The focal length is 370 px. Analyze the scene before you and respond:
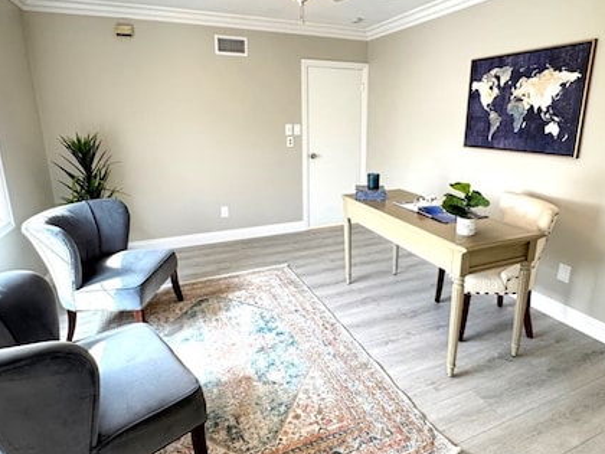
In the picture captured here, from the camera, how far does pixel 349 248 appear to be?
10.2 feet

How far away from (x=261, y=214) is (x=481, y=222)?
2782 mm

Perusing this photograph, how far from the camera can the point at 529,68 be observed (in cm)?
253

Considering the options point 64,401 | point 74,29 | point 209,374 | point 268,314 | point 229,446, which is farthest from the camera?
point 74,29

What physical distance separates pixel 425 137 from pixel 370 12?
1355mm

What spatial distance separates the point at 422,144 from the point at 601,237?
185cm

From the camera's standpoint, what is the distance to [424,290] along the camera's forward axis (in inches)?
120

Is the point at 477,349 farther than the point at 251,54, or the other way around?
the point at 251,54

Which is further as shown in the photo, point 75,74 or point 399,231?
point 75,74

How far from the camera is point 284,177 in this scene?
14.6ft

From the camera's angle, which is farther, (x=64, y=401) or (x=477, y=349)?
(x=477, y=349)

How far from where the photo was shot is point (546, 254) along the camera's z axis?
263cm

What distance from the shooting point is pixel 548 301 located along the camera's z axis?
2662 millimetres

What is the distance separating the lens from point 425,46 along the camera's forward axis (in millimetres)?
3527

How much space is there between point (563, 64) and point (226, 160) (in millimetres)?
3164

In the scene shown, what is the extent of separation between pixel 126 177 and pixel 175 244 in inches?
33.8

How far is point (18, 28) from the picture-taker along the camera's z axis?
10.3ft

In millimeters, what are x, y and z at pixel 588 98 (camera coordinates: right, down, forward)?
(1800, -808, 2215)

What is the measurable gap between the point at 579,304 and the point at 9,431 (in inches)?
119

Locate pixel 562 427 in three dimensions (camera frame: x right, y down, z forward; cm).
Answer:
(122, 93, 171)

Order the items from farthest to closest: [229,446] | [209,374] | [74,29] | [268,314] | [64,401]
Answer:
[74,29]
[268,314]
[209,374]
[229,446]
[64,401]

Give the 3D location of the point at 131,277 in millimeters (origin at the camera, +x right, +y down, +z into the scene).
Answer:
(-1089, 317, 2455)

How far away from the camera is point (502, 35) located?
273 cm
